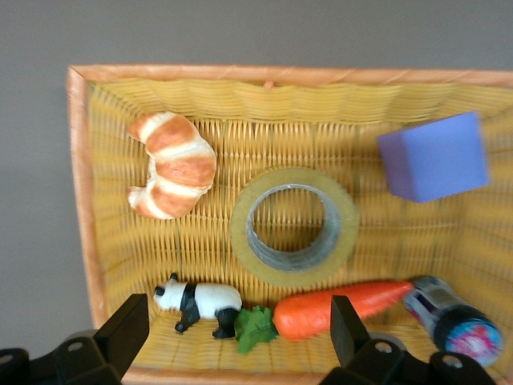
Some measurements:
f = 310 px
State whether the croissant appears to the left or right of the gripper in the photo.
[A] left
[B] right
A
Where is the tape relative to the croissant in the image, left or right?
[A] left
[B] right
B
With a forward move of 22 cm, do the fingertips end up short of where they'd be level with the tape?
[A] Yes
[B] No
B
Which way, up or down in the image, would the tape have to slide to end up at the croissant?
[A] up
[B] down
A
